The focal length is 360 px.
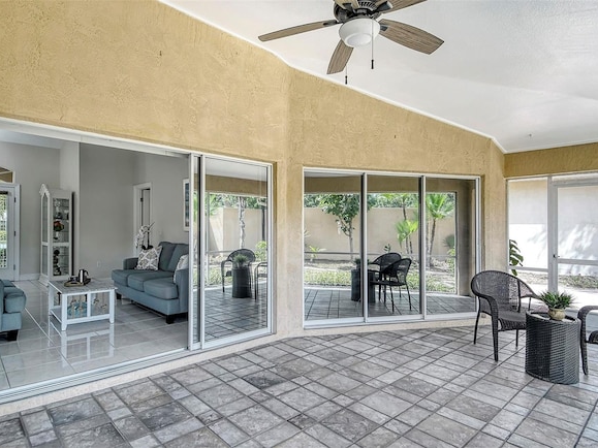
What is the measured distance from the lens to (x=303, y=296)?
4.69 m

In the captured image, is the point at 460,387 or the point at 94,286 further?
the point at 94,286

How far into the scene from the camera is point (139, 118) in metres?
3.23

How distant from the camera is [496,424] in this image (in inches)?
105

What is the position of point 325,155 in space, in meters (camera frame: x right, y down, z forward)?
(0.35, -0.90, 4.69)

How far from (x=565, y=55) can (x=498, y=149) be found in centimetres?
268

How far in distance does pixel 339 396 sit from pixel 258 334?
1.56 meters

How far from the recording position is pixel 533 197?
6153mm

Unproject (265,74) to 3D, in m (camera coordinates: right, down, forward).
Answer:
(-0.40, -1.77, 4.24)

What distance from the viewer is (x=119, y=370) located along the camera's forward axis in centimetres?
326

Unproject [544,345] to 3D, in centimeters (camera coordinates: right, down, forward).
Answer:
(234, 116, 350)

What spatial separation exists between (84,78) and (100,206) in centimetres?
617

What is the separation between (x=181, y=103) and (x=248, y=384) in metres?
2.74

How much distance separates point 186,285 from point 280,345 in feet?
5.08

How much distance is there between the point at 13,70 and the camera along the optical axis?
8.46 feet

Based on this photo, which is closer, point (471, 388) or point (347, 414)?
point (347, 414)

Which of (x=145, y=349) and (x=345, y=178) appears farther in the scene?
(x=345, y=178)

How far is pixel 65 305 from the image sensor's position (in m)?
4.51

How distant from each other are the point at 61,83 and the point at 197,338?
271 centimetres

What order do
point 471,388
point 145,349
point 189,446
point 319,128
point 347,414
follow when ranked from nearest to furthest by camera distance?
point 189,446, point 347,414, point 471,388, point 145,349, point 319,128

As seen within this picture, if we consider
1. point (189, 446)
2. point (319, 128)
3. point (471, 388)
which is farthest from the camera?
point (319, 128)

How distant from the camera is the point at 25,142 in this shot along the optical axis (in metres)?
8.27

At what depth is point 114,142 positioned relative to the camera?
3.22m
